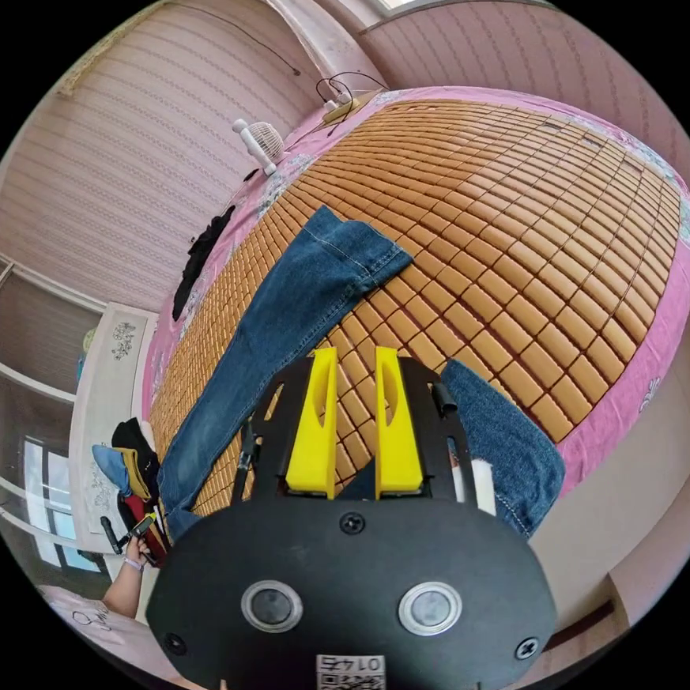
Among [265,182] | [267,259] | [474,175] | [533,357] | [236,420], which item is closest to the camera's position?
[533,357]

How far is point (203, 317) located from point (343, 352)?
70.7 cm

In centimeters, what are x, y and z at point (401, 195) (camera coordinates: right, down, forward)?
(9.3, -25.0, 31.5)

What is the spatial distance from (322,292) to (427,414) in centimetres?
28.9

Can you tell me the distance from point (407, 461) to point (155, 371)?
186.5 cm

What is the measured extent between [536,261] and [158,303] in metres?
2.609

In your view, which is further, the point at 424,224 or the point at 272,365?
the point at 272,365

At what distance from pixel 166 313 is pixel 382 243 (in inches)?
73.90

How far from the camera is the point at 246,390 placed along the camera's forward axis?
398 mm

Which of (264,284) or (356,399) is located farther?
(264,284)

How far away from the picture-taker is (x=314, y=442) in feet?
0.232

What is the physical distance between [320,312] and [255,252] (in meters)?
0.424

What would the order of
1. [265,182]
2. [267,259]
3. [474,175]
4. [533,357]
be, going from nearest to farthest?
[533,357], [474,175], [267,259], [265,182]

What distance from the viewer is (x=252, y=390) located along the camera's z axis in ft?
1.258

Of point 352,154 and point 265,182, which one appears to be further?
point 265,182

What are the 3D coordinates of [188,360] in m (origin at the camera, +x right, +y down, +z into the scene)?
(-0.600, 0.058, 0.731)

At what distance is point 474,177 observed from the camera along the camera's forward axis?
0.791ft

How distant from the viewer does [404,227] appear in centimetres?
29.1

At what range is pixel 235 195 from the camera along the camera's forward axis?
48.74 inches

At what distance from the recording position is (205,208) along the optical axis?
4.563 ft

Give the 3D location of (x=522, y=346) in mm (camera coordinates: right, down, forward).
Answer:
(166, 1, 167)

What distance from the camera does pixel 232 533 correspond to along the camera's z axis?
3.9cm

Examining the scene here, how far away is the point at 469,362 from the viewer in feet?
0.642
